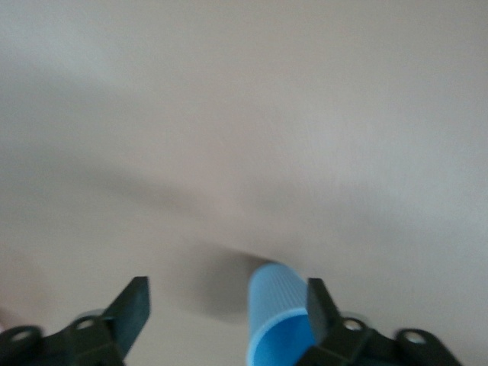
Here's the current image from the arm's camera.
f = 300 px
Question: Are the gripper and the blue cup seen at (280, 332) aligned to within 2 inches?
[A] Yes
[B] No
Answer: B

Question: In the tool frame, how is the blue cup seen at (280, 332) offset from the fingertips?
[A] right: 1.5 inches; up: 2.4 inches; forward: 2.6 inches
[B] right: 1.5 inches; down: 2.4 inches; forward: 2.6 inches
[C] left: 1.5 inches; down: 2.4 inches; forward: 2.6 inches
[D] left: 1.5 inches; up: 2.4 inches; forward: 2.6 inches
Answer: B

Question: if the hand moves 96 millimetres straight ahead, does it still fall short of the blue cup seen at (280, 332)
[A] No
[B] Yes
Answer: A

